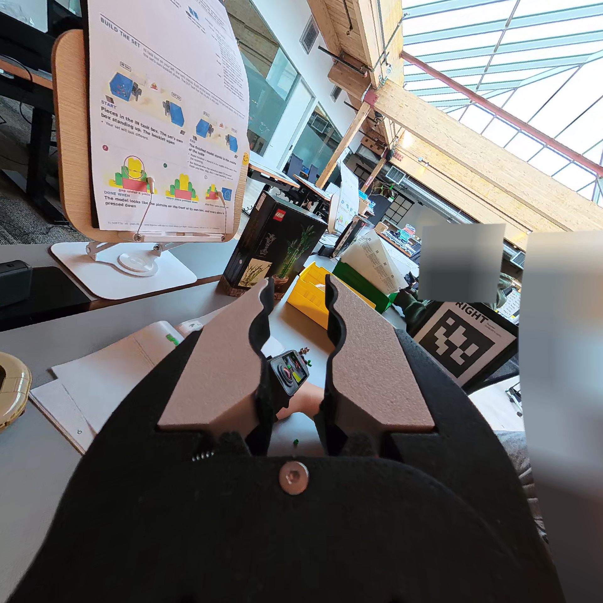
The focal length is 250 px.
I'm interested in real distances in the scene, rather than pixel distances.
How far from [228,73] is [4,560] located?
2.185 feet

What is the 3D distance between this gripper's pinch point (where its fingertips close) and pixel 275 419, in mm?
317

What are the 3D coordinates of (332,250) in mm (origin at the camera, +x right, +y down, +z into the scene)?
(175, -284, 1419)

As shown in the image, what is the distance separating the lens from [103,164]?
0.326 metres

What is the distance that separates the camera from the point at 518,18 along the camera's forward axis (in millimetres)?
4558

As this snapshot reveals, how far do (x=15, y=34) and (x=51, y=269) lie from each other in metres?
1.229

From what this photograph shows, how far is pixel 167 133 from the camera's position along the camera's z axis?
15.07 inches

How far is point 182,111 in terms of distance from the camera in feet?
1.281

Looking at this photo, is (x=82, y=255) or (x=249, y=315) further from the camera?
(x=82, y=255)

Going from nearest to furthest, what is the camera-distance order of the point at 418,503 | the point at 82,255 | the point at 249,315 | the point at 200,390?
the point at 418,503 → the point at 200,390 → the point at 249,315 → the point at 82,255

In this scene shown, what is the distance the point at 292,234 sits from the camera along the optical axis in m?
0.626

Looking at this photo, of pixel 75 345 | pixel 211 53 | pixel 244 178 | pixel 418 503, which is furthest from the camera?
pixel 244 178

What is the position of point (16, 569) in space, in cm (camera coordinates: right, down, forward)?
(-22.5, 21.1, 20.0)

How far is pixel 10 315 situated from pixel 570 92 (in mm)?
8187

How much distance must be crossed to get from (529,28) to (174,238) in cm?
782.9

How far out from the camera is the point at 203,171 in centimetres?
46.5

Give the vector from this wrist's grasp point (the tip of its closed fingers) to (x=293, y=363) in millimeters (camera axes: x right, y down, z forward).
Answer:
(-9, 88, 146)

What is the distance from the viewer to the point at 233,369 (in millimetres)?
78

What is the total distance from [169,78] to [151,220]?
20.0 centimetres

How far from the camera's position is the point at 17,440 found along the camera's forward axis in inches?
9.93

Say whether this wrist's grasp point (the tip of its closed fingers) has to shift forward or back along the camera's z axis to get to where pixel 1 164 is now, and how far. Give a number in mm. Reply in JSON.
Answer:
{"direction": "forward", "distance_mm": 1513}

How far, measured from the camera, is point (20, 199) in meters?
1.510

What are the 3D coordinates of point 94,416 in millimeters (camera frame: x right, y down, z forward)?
(-247, 137, 302)

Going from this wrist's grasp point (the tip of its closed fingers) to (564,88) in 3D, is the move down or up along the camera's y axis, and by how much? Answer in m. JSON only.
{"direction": "up", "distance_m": 4.085}

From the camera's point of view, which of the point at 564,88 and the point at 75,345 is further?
the point at 564,88

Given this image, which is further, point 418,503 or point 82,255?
point 82,255

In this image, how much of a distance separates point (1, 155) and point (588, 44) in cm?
842.5
